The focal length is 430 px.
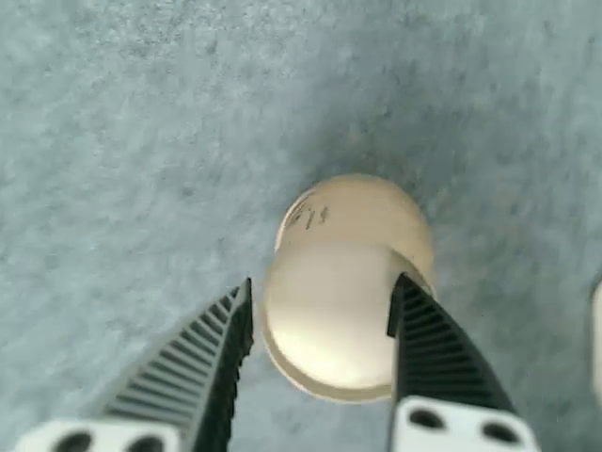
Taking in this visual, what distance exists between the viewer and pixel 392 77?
18.1 cm

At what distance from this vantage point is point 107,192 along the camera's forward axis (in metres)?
0.207

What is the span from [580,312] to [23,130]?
27.1 cm

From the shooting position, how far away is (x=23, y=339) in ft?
0.753

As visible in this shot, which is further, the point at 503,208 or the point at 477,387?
the point at 503,208

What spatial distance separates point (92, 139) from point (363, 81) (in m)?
0.128

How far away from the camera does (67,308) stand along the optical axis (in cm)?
22.2

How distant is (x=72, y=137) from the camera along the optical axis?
0.666 ft

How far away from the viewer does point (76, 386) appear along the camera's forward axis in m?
0.231

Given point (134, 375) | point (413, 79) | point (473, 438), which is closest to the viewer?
point (473, 438)

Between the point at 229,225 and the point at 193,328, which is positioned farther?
the point at 229,225

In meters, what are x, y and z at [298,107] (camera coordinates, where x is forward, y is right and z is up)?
(0.188, 0.003, 0.049)

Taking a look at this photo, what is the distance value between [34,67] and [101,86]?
0.033 meters

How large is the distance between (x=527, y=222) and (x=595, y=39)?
0.253 ft

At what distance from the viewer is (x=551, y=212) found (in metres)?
0.185

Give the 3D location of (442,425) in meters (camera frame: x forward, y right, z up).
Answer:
(0.073, 0.025, -0.035)

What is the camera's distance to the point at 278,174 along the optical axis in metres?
0.195

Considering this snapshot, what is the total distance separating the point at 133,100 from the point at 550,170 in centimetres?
18.5

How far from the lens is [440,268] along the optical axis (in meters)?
0.195

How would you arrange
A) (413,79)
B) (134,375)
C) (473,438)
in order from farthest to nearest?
(413,79)
(134,375)
(473,438)

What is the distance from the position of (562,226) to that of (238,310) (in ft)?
0.493

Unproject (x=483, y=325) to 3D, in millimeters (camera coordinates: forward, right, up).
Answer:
(198, 88, -49)

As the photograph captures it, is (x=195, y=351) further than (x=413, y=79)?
No
